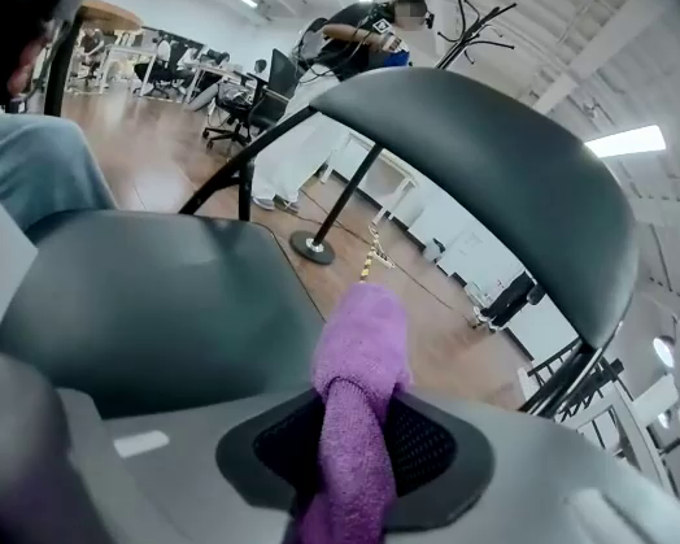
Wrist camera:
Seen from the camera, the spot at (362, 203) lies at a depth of 2.89m.
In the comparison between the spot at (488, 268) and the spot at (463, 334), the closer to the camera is the spot at (463, 334).
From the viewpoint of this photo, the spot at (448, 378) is 0.95m away.
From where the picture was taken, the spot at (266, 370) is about 0.17m away.
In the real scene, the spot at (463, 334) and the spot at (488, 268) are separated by 1.70m, point to point.
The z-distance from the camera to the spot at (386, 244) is 2.05m.
